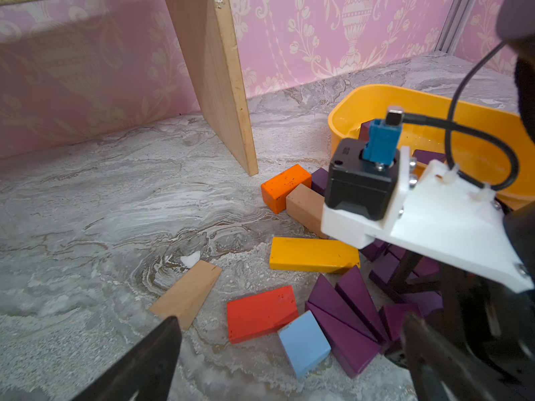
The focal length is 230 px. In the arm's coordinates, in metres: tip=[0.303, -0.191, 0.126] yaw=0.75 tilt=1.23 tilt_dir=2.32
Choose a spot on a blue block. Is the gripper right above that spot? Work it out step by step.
Blue block: at (304, 341)
Where the gripper would land: (292, 364)
Error right in the image ~ 0.009 m
Error up in the image ~ 0.014 m
Image right, in the arm's axes = (cos(yaw), sin(yaw)) = (cos(0.75), sin(0.75)) = (0.732, 0.682)
Image up, in the arm's axes = (-sin(yaw), cos(yaw)) = (-0.682, 0.732)
Move = error right * image right + error up * image up = 0.009 * (0.732, 0.682) + 0.014 * (-0.682, 0.732) = (-0.003, 0.016) m
Goal = tip + move = (0.303, -0.191) + (-0.003, 0.016) = (0.300, -0.175) m
Length of the move = sqrt((-0.003)**2 + 0.016**2) = 0.016 m
Lined up (within 0.02 m)? 0.016 < 0.02, so yes
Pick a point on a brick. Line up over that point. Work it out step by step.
Brick: at (259, 313)
Where the gripper would land: (292, 364)
Error right in the image ~ -0.028 m
Error up in the image ~ 0.037 m
Image right, in the arm's axes = (cos(yaw), sin(yaw)) = (cos(0.75), sin(0.75)) = (0.732, 0.682)
Image up, in the arm's axes = (-sin(yaw), cos(yaw)) = (-0.682, 0.732)
Move = error right * image right + error up * image up = -0.028 * (0.732, 0.682) + 0.037 * (-0.682, 0.732) = (-0.046, 0.008) m
Goal = tip + move = (0.303, -0.191) + (-0.046, 0.008) = (0.257, -0.183) m
Length of the move = sqrt((-0.046)**2 + 0.008**2) = 0.047 m
Lined up before the move (within 0.02 m)? 0.047 >= 0.02, so no
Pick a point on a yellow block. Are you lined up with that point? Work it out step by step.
Yellow block: at (297, 254)
Where the gripper would land: (292, 364)
Error right in the image ~ 0.006 m
Error up in the image ~ 0.090 m
Image right, in the arm's axes = (cos(yaw), sin(yaw)) = (cos(0.75), sin(0.75)) = (0.732, 0.682)
Image up, in the arm's axes = (-sin(yaw), cos(yaw)) = (-0.682, 0.732)
Move = error right * image right + error up * image up = 0.006 * (0.732, 0.682) + 0.090 * (-0.682, 0.732) = (-0.057, 0.070) m
Goal = tip + move = (0.303, -0.191) + (-0.057, 0.070) = (0.246, -0.121) m
Length of the move = sqrt((-0.057)**2 + 0.070**2) = 0.090 m
Lined up (within 0.02 m)? 0.090 >= 0.02, so no
